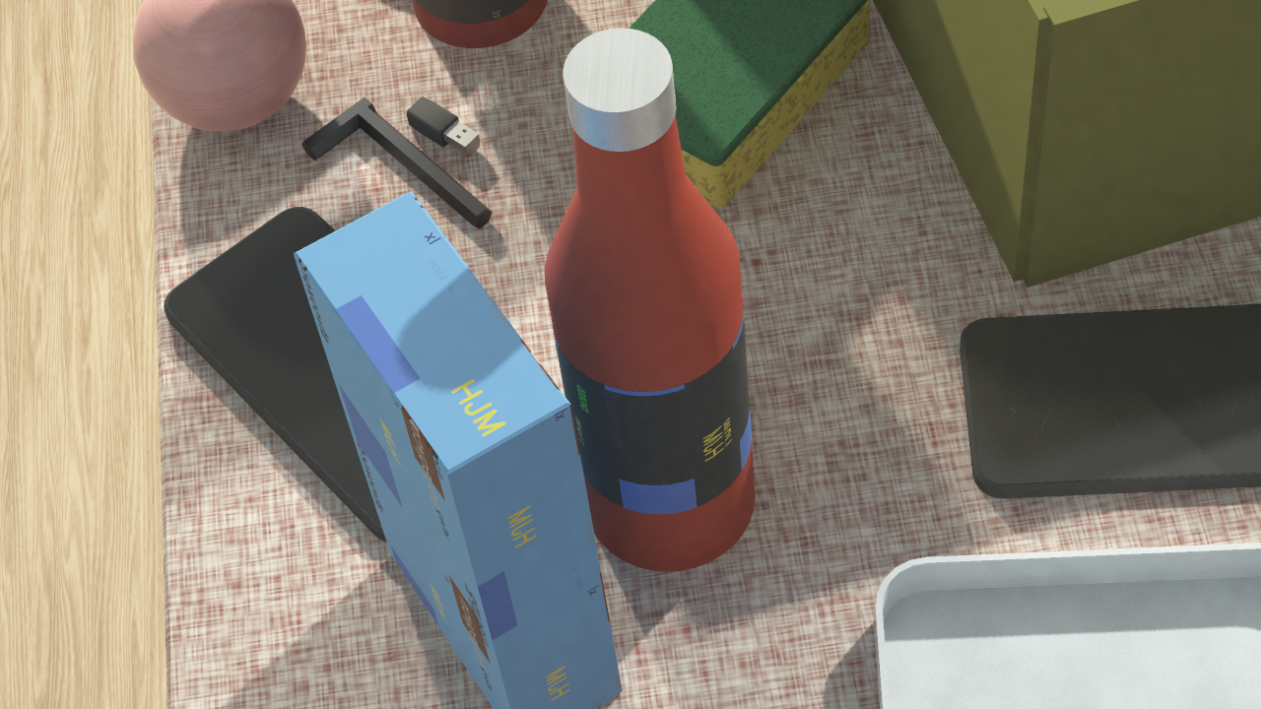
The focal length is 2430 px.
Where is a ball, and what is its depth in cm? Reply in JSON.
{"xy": [220, 59], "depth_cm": 91.2}
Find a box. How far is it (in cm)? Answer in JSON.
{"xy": [465, 459], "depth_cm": 65.6}
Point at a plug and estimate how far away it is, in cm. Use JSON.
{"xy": [441, 126], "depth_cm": 94.3}
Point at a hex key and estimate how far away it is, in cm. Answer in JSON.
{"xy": [402, 153], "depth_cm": 94.0}
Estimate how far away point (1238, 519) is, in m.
0.832
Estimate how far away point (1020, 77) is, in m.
0.812
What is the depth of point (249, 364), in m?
0.889
